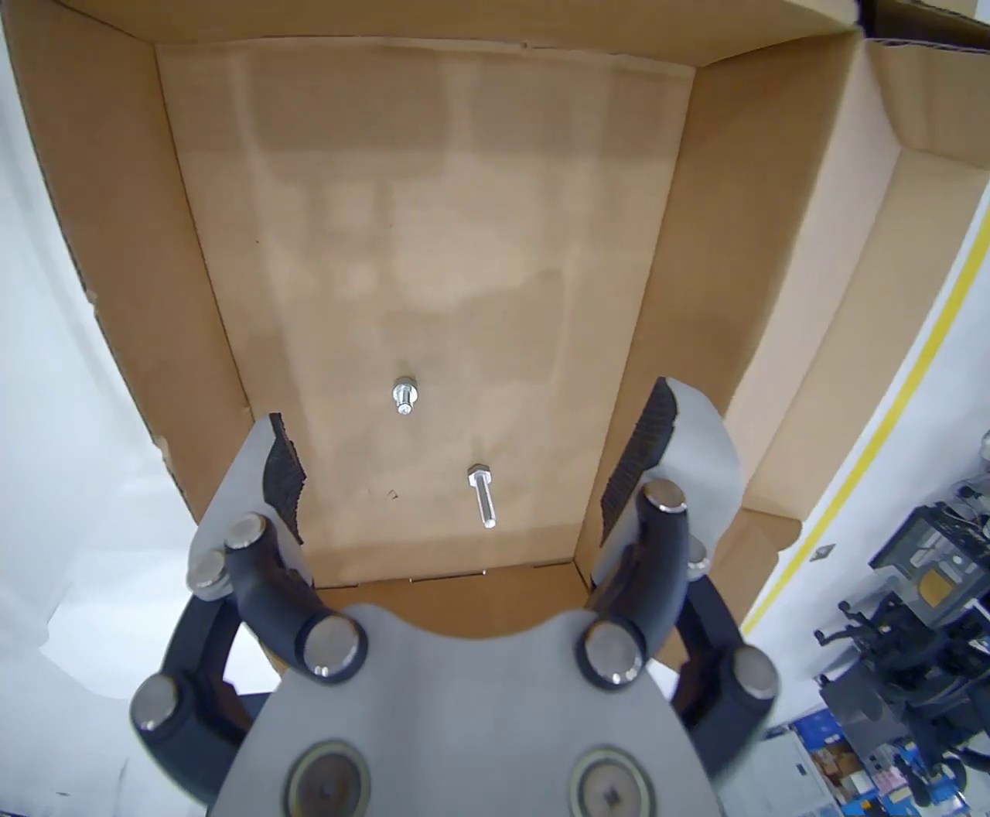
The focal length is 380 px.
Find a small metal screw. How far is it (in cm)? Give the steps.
Location: (479, 475)
Edge pixels: (478, 464), (485, 527)
Size in pixels = sqrt((485 - 478)^2 + (527 - 464)^2) = 63 px
Actual size: about 3.8 cm
Distance from the camera = focal length * actual size / size in pixels = 380 * 3.8 / 63 = 22.9 cm
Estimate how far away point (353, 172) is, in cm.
14.3
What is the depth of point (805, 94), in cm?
10.2
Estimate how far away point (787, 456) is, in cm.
32.1
